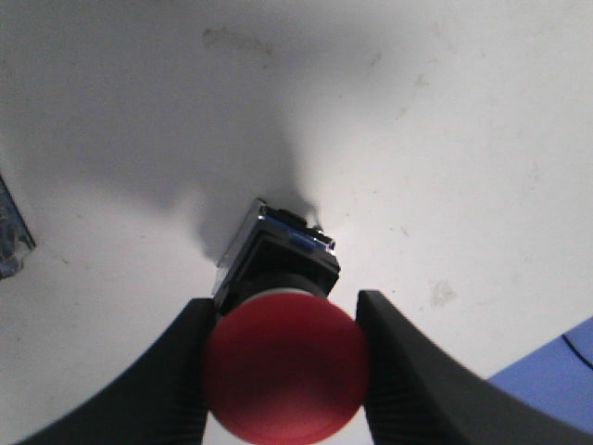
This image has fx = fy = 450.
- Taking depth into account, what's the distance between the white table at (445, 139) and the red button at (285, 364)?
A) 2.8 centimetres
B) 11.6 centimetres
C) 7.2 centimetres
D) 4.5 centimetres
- B) 11.6 centimetres
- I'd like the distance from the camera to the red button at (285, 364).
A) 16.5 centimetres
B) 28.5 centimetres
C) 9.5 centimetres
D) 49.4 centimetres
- C) 9.5 centimetres
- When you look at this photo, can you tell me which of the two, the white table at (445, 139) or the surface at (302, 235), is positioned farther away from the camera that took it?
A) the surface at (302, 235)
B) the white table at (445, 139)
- B) the white table at (445, 139)
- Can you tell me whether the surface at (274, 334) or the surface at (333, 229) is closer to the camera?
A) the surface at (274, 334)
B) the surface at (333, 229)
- A) the surface at (274, 334)
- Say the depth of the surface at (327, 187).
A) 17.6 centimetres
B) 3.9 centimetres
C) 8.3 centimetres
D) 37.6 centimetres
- A) 17.6 centimetres
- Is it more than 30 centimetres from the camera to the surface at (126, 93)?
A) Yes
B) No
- B) No
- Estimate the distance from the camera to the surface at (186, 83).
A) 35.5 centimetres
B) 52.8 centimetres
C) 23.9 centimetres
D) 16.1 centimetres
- D) 16.1 centimetres
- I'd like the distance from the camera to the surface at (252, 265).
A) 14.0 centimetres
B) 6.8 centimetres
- A) 14.0 centimetres
